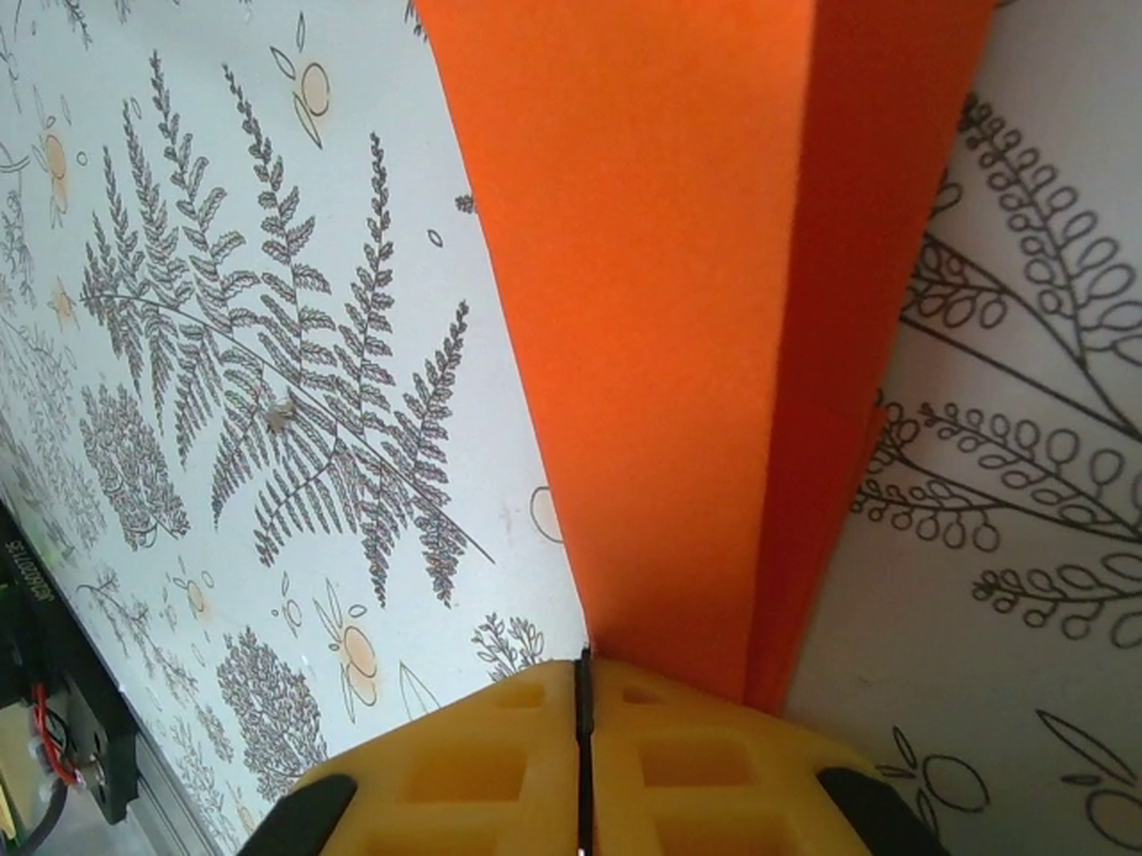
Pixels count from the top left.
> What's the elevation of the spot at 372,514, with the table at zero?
0.0 cm
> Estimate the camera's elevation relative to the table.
6.4 cm
